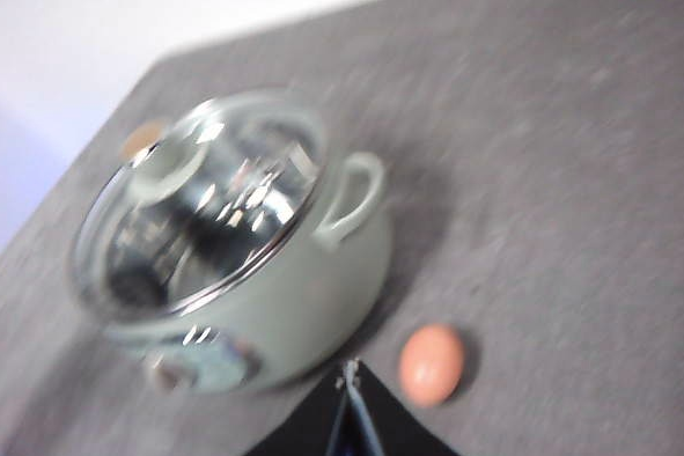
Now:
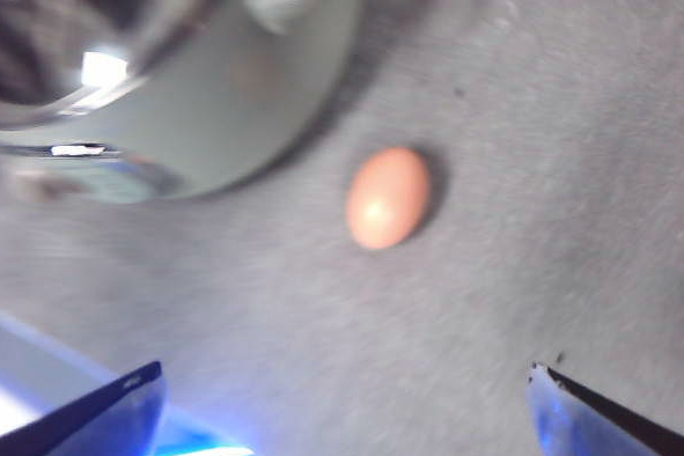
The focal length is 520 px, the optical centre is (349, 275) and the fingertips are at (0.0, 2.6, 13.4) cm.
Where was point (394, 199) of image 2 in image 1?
[436, 365]
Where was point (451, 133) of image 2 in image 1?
[473, 319]
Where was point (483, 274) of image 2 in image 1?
[523, 420]
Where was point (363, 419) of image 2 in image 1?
out of view
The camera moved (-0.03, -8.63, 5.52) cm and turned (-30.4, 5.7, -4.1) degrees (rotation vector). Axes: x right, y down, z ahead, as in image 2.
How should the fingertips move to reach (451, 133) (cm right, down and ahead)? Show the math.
Same point in image 1: (473, 319)
Lens distortion: small
Corrected for the turn = (473, 319) rotated by (30.4, -5.7, 4.1) degrees = (435, 36)
Parallax in y = 36 - 133 = -97 px
Pixels from centre = 36 - 275 = -239 px
Depth = (focal length · move down - pixels from centre · move ahead) / parallax = (520 · (-8.63) - (-239) · 5.52) / (-97) = (-4487.6 - (-1319.28)) / (-97) = -3168.32 / (-97) = 32.7 cm
Right of the camera = (x - centre x) · depth / focal length = (451 - 349) · 32.7 / 520 = 6.4 cm
Down from the camera = (y - centre y) · depth / focal length = (133 - 275) · 32.7 / 520 = -8.9 cm
Offset = (right, down, depth) - fingertips = (6.4, -8.9, 32.7) - (0.0, 2.6, 13.4) = (6.4, -11.5, 19.3) cm
Would the fingertips close on that exact spot? no
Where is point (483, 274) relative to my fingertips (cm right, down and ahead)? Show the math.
Same point in image 1: (523, 420)
Lens distortion: small
Corrected for the turn = (523, 420) rotated by (30.4, -5.7, 4.1) degrees = (464, 147)
Parallax in y = 147 - 274 = -127 px
Pixels from centre = 147 - 275 = -128 px
Depth = (focal length · move down - pixels from centre · move ahead) / parallax = (520 · (-8.63) - (-128) · 5.52) / (-127) = (-4487.6 - (-706.56)) / (-127) = -3781.04 / (-127) = 29.8 cm
Right of the camera = (x - centre x) · depth / focal length = (483 - 349) · 29.8 / 520 = 7.7 cm
Down from the camera = (y - centre y) · depth / focal length = (274 - 275) · 29.8 / 520 = -0.1 cm
Offset = (right, down, depth) - fingertips = (7.7, -0.1, 29.8) - (0.0, 2.6, 13.4) = (7.7, -2.7, 16.4) cm
Would the fingertips close on that exact spot? no
